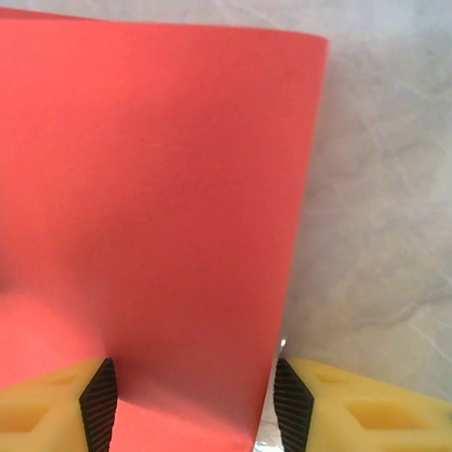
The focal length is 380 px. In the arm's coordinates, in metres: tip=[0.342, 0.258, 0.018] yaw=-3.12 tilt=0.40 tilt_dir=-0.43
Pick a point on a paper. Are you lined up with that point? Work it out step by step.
Paper: at (116, 174)
Where the gripper would land: (195, 377)
Gap right in the image ≈ -0.014 m
Gap up in the image ≈ 0.049 m
Image right, in the arm's axes = (cos(yaw), sin(yaw)) = (cos(-3.12), sin(-3.12)) = (-1.000, -0.022)
Image up, in the arm's axes = (-sin(yaw), cos(yaw)) = (0.022, -1.000)
Move = gap right · image right + gap up · image up = -0.014 · (-1.000, -0.022) + 0.049 · (0.022, -1.000) = (0.015, -0.049) m
Goal = tip + move = (0.342, 0.258) + (0.015, -0.049) = (0.357, 0.209) m
Distance to move = √(0.015² + (-0.049)²) = 0.051 m
Lined up (within 0.02 m)? 0.051 ≥ 0.02, so no
